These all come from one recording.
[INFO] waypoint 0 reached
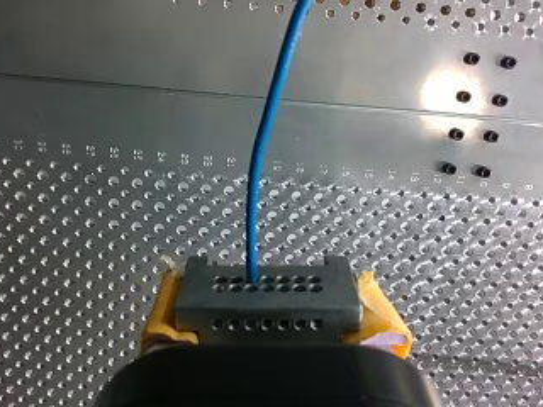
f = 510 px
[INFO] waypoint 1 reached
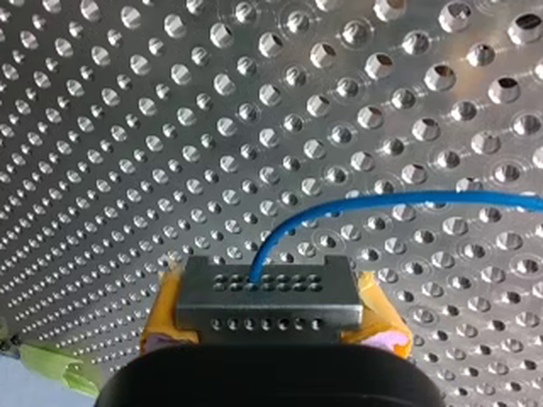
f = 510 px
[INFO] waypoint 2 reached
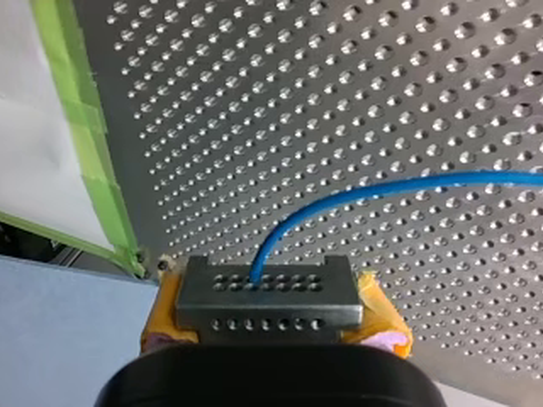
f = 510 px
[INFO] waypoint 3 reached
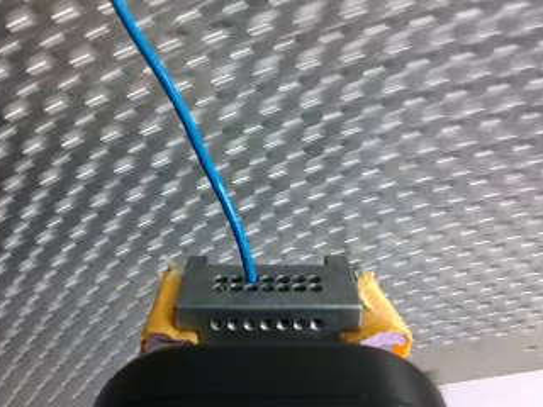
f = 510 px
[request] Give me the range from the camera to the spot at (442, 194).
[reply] 298 millimetres, roughly.
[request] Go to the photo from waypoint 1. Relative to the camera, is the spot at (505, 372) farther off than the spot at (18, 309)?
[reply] No
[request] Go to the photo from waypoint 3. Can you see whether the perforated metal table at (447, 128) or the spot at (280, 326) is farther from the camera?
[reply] The more distant is the perforated metal table at (447, 128).
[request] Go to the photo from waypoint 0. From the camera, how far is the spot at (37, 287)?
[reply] The spot at (37, 287) sits about 464 millimetres away.
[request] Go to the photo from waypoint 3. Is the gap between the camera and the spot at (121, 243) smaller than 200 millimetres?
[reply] No
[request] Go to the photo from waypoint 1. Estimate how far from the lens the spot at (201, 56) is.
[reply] It's about 205 millimetres away.
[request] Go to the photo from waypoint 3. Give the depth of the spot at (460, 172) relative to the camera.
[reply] Somewhere near 289 millimetres.
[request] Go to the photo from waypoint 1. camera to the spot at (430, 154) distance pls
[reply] Depth: 190 millimetres.
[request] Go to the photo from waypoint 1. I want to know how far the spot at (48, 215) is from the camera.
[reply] It's roughly 327 millimetres from the lens.
